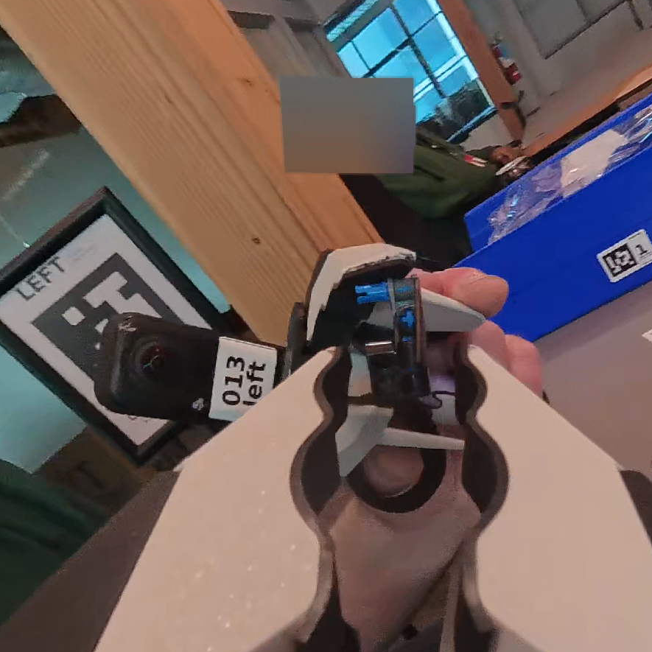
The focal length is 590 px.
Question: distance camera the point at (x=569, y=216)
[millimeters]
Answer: 474 mm

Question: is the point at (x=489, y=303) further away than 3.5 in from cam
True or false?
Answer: true

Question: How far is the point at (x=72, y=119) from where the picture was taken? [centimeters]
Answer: 463.0 cm

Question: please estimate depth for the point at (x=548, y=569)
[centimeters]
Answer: 7.0 cm

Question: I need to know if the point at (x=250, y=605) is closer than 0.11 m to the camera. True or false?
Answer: true

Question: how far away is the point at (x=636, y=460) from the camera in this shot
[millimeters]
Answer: 310 mm

